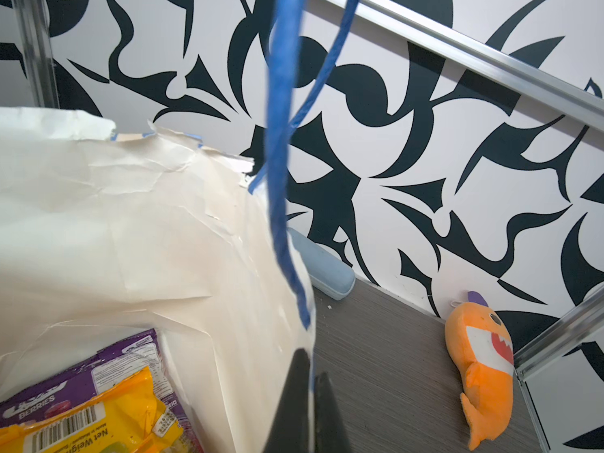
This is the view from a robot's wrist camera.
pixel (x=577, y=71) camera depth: 13.7 in
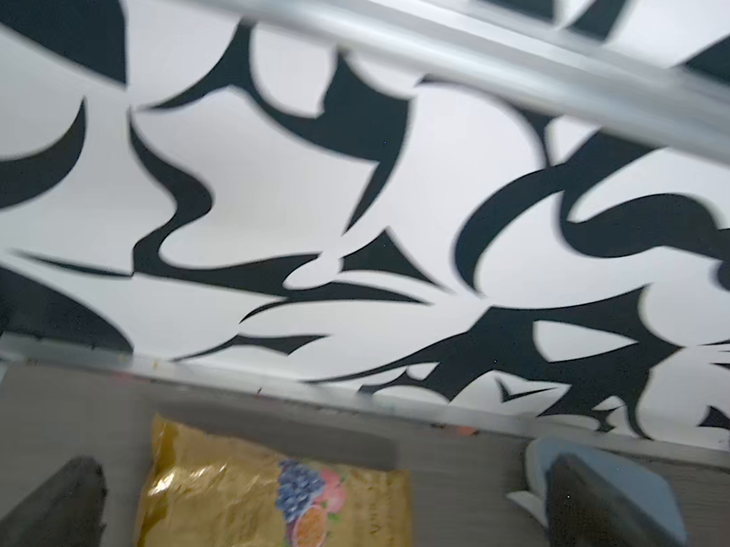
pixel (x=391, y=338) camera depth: 19.4 in
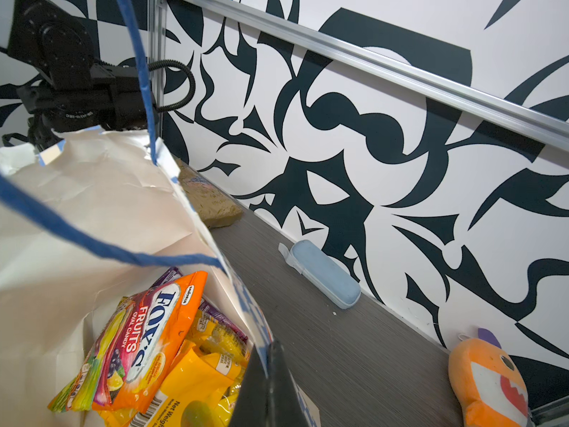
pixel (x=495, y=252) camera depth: 18.2 in
